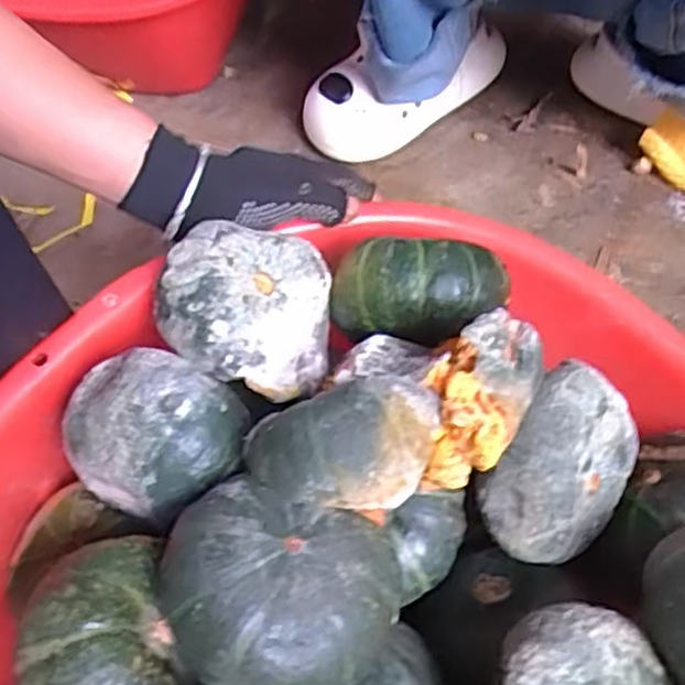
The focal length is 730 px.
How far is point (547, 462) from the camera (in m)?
0.35
